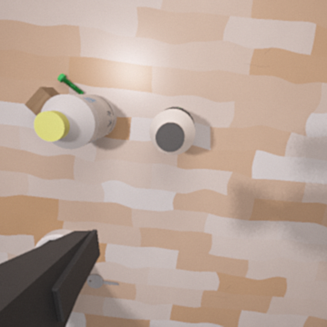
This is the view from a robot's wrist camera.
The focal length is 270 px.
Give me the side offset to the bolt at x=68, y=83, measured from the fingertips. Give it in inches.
left by 7.1 in
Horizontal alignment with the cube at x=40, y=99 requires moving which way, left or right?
left
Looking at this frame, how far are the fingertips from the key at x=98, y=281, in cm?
approx. 43.0 cm
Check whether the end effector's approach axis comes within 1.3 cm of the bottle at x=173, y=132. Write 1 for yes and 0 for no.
0
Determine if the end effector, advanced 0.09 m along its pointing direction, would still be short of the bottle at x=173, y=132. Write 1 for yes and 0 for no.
1
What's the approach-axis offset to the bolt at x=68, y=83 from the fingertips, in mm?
approx. 296 mm
